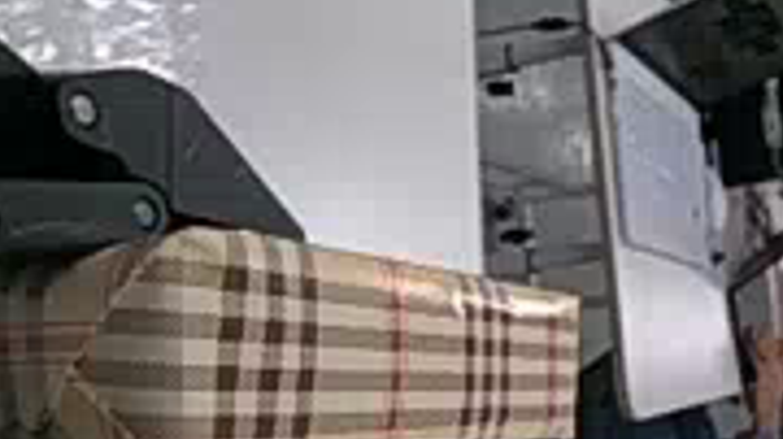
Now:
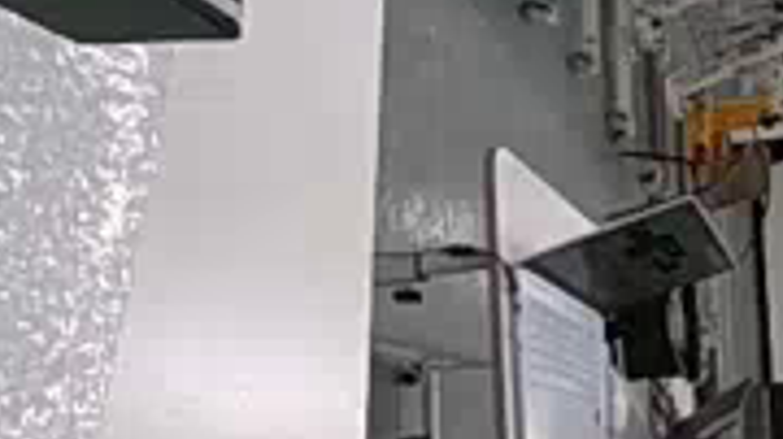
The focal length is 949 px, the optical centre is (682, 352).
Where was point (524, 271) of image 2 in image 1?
[617, 46]
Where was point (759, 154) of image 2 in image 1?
out of view
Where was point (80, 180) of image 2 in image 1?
out of view
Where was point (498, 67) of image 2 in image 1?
out of view
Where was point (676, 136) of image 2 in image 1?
out of view
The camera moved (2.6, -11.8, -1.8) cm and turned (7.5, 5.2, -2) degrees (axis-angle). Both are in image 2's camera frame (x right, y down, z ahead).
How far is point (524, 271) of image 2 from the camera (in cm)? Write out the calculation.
In image 1: (617, 46)
Lens distortion: small
Corrected for the turn = (617, 46) rotated by (-7.5, -5.2, 2) degrees = (542, 173)
Parallax in y = 173 - 271 = -98 px
Pixels from centre = 173 - 352 = -179 px
Depth = (focal length * move down - pixels from centre * move ahead) / parallax = (949 * (-11.8) - (-179) * (-1.8)) / (-98) = (-11198.2 - 322.2) / (-98) = -11520.4 / (-98) = 117.6 cm
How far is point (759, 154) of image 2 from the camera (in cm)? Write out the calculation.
In image 1: out of view, so can't triangulate
Depth by eye ≈ 458.6 cm
